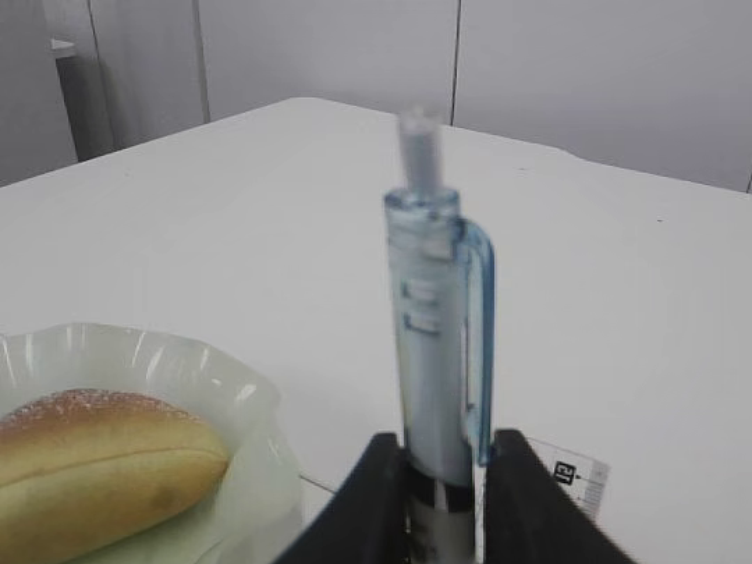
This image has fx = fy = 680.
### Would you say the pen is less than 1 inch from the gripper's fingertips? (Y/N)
N

